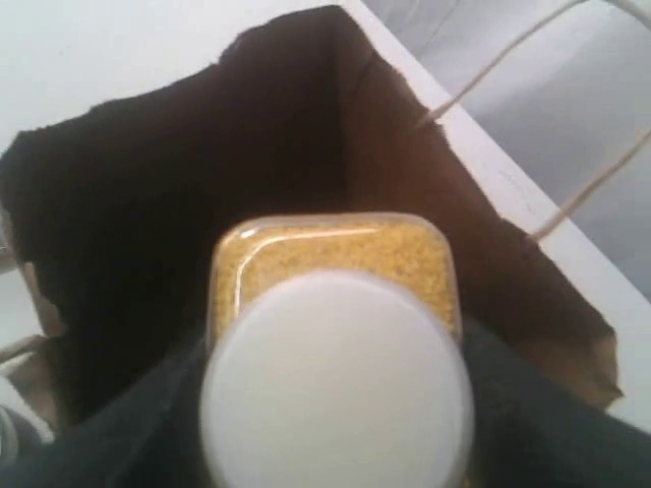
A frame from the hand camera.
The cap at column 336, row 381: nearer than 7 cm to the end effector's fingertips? yes
